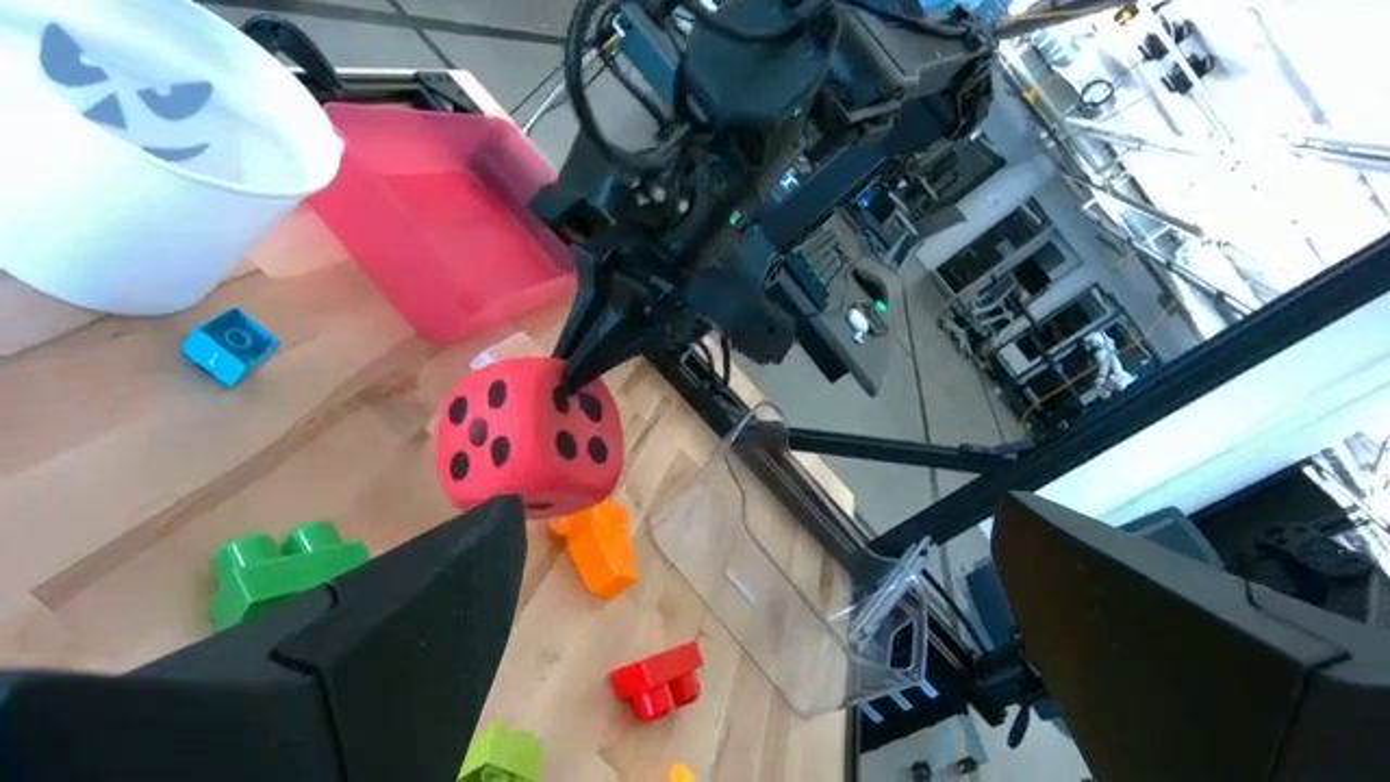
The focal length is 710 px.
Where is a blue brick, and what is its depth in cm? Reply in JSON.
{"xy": [229, 346], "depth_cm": 37.9}
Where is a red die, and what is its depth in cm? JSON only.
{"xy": [528, 444], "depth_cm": 37.0}
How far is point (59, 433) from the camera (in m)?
0.316
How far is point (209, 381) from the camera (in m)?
0.384
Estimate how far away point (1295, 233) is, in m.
4.414
